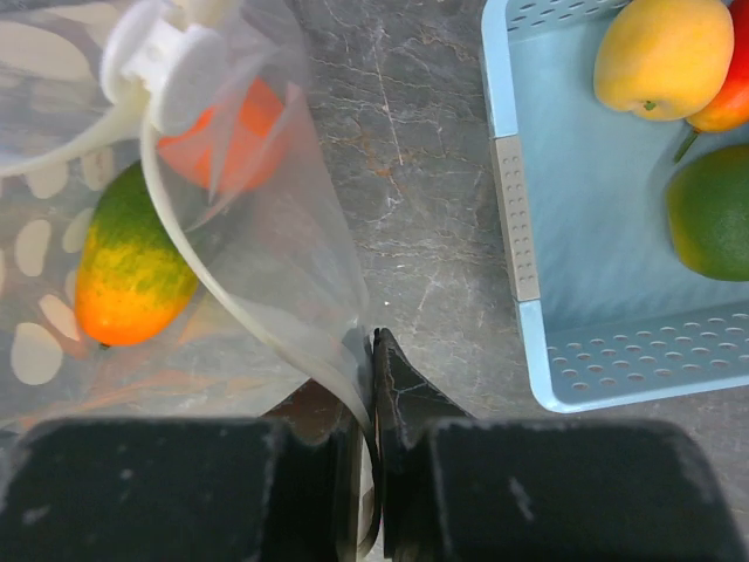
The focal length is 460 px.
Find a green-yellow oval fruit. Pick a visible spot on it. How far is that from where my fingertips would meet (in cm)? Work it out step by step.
Where the fingertips would meet: pixel (368, 334), depth ≈ 14.9 cm
Green-yellow oval fruit: pixel (134, 286), depth ≈ 23.2 cm
Forward = object depth − fingertip depth = 23.2 − 14.9 = 8.3 cm
Right of the fingertips ≈ -12.1 cm
Down from the fingertips ≈ -1.5 cm
Straight-line distance = √(forward² + right² + down²) = √(8.3² + (-12.1)² + (-1.5)²) = 14.7 cm
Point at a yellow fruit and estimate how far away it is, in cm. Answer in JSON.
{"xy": [667, 49], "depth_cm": 22.0}
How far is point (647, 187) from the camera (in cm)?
28.7
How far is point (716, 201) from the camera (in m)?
0.24
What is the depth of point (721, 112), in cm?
24.7
